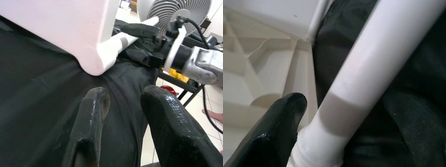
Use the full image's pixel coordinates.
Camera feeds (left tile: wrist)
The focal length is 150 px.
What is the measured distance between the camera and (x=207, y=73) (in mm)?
257

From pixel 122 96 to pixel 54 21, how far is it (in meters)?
0.15

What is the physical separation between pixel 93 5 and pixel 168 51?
0.543 feet

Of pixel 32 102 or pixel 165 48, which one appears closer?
pixel 32 102

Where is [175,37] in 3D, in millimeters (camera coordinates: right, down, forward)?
(124, -90, 291)

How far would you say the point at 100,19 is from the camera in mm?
201

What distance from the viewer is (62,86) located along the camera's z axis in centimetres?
20.3

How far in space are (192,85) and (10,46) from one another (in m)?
1.07

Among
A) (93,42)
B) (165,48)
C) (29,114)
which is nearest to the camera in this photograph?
(29,114)

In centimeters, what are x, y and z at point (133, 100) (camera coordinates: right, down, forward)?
(3.3, 2.6, 23.2)

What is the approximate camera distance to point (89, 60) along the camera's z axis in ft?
0.79

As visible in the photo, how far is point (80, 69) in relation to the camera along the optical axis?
0.24 m

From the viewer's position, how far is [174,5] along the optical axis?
529mm

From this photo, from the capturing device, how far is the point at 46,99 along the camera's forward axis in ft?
0.58

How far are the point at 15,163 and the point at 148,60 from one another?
0.901 ft

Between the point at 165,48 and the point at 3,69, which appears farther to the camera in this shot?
the point at 165,48

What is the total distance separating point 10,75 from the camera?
0.19 meters
